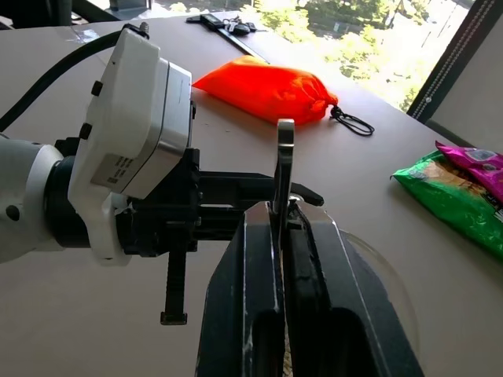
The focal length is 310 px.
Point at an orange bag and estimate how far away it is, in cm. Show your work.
Pixel: (273, 93)
Edge pixels: (207, 74), (326, 108)
Size in pixels = √((326 − 207)² + (108 − 74)²) = 124 px
True size ≈ 18.4 cm
Distance from the camera = focal length × true size ÷ size in pixels = 310 × 18.4 ÷ 124 = 46.0 cm
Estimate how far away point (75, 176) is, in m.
0.126
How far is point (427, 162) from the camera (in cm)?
42.4
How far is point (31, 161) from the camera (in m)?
0.146
